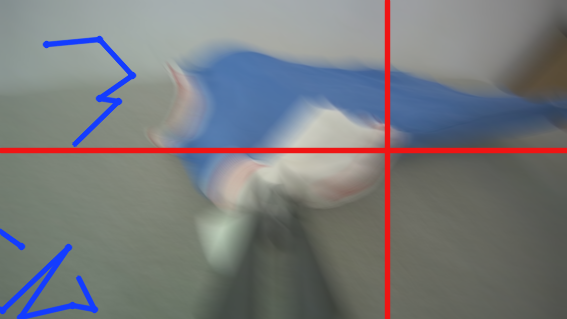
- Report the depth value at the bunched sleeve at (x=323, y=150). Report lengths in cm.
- 12.6 centimeters.
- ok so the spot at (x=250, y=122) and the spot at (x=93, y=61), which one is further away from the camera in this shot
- The spot at (x=93, y=61).
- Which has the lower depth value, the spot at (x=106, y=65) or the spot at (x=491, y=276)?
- The spot at (x=491, y=276).
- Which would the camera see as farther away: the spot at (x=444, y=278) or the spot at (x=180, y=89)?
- The spot at (x=180, y=89).
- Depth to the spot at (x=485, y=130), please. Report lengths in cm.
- 21.6 centimeters.
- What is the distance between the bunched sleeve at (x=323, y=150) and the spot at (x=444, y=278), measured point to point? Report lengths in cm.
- 14.6 centimeters.
